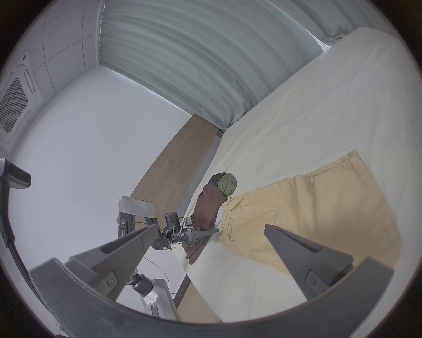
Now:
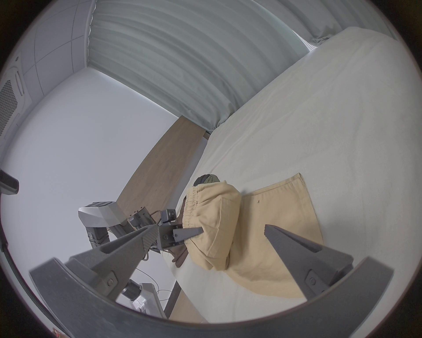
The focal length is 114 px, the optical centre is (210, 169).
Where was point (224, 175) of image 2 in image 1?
[240, 174]
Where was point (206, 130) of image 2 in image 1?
[219, 129]
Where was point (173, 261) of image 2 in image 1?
[187, 257]
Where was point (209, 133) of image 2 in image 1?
[222, 131]
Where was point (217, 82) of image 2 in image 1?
[231, 81]
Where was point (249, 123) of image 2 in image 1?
[265, 122]
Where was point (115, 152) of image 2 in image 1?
[129, 149]
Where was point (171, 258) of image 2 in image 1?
[184, 254]
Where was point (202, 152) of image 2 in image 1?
[215, 150]
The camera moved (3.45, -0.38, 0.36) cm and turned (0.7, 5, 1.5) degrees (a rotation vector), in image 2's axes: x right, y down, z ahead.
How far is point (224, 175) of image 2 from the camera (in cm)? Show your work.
Same point in image 1: (240, 174)
Lens distortion: small
Without the rotation = (240, 174) rotated by (-0.7, -5, -1.5) degrees = (230, 175)
Shift in x = 230 - 224 = 6 px, too small to triangulate
Depth ~ 58.4 cm
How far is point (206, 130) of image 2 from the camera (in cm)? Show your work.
Same point in image 1: (219, 129)
Lens distortion: small
Without the rotation = (219, 129) rotated by (-0.7, -5, -1.5) degrees = (208, 131)
Shift in x = 208 - 206 = 2 px, too small to triangulate
Depth ~ 150.2 cm
